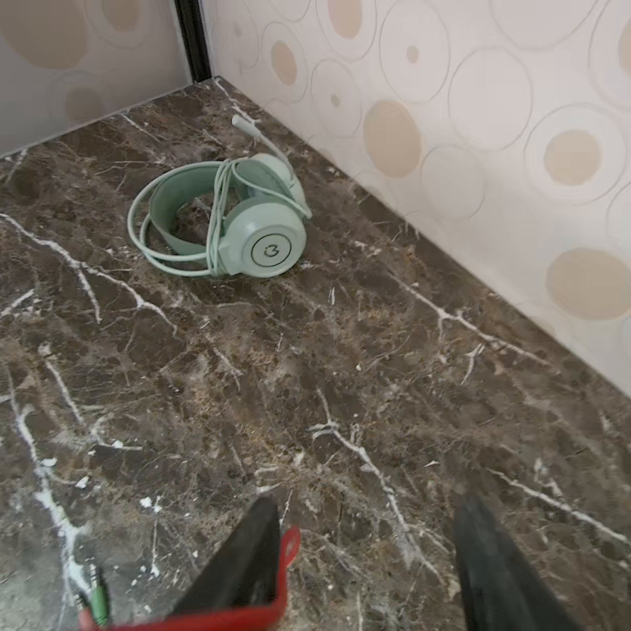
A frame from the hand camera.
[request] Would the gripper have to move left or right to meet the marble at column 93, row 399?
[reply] left
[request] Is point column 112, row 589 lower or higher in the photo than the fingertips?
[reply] lower
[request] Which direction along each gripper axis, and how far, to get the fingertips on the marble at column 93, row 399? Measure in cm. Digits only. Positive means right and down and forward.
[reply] (-29.0, 16.0, 23.8)
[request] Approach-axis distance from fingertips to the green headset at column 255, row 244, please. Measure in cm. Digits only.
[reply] 35.2
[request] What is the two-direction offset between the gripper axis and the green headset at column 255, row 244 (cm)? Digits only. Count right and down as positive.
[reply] (-13.1, 3.5)
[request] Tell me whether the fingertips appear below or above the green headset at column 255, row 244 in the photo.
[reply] below
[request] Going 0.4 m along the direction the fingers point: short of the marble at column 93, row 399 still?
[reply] nope
